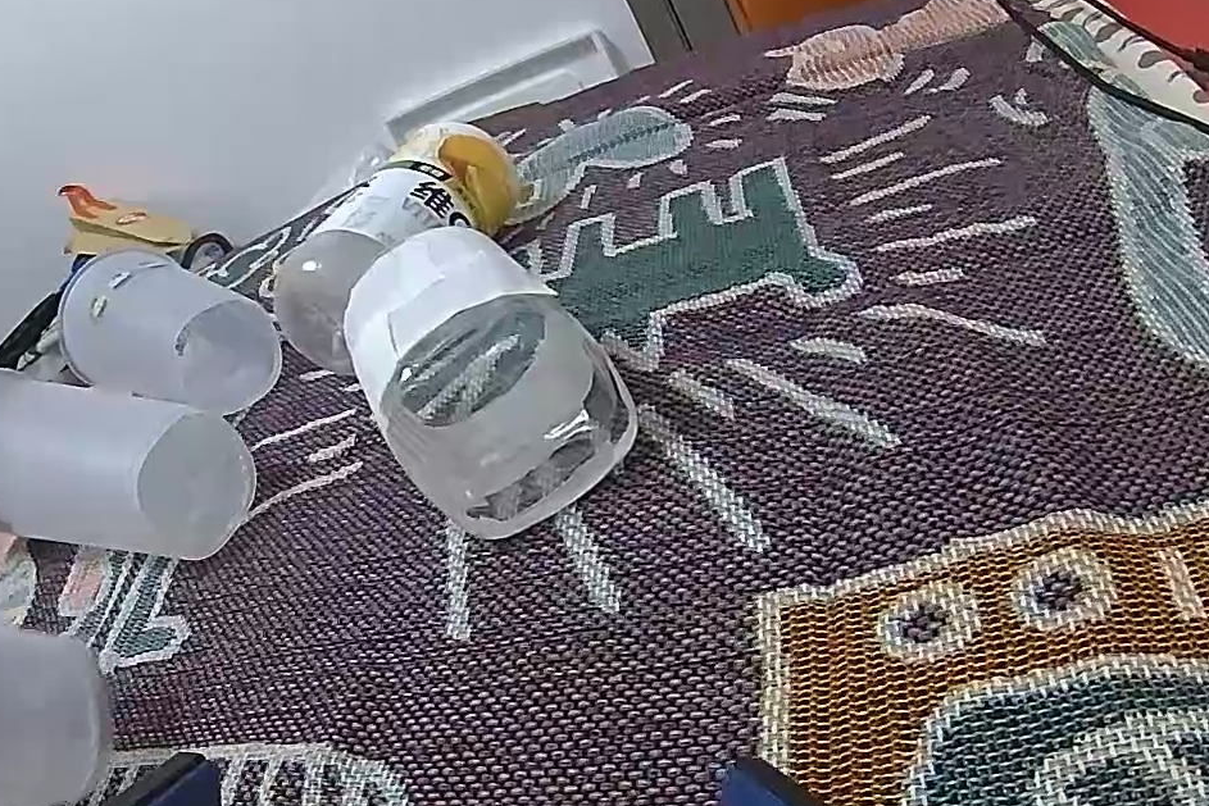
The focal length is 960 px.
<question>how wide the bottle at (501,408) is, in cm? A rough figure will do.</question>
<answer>Just about 6 cm.</answer>
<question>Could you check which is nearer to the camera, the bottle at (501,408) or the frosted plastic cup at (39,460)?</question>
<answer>The bottle, I think.</answer>
